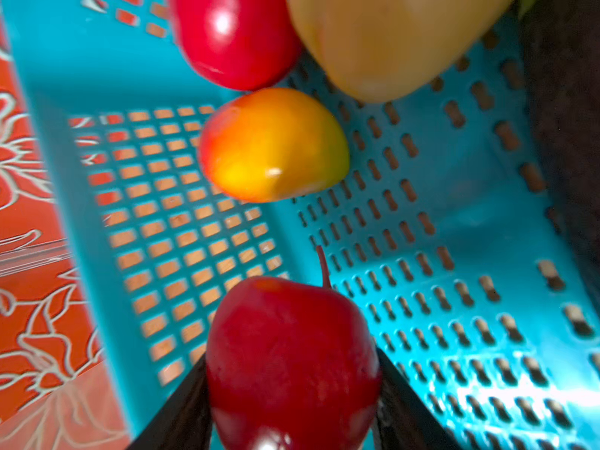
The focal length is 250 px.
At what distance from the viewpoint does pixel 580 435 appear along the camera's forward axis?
0.308ft

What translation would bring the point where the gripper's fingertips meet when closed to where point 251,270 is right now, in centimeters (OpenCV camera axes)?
(-2.5, -2.2, 5.4)

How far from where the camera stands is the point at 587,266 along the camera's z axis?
65 mm

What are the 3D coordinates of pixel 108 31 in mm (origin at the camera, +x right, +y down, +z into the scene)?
(-101, -96, 127)

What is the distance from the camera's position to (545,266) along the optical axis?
88 millimetres

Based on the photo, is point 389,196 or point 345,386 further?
point 389,196

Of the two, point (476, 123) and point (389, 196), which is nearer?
point (476, 123)

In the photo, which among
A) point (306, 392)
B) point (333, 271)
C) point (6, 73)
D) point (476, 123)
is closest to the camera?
point (306, 392)

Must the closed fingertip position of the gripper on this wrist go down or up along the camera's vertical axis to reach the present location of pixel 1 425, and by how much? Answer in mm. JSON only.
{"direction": "down", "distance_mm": 285}

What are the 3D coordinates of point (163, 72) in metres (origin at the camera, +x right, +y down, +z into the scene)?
(-0.085, -0.088, 0.151)

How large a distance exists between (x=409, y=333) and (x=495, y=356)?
0.109 feet

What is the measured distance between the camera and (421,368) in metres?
0.130

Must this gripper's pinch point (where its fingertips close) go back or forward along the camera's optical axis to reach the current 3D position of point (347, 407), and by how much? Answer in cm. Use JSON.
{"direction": "back", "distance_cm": 2.6}

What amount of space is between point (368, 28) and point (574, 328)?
11.1 centimetres

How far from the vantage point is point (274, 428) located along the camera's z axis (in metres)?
0.066

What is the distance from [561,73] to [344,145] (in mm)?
68

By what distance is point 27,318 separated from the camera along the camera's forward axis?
0.510 meters

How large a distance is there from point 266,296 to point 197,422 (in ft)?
0.126

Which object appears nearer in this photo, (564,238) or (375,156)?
(564,238)

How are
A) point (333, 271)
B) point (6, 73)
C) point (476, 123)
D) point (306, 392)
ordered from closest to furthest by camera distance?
point (306, 392)
point (476, 123)
point (333, 271)
point (6, 73)

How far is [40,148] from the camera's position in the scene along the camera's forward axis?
0.394 ft

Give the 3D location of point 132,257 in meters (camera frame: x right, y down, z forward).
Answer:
(-0.083, 0.015, 0.123)

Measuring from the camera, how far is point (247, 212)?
0.160 m

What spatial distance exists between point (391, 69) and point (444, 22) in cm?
1.4

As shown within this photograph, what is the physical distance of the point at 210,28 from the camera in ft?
0.296

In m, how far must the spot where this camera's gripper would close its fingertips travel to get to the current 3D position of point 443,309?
0.070

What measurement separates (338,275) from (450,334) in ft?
0.193
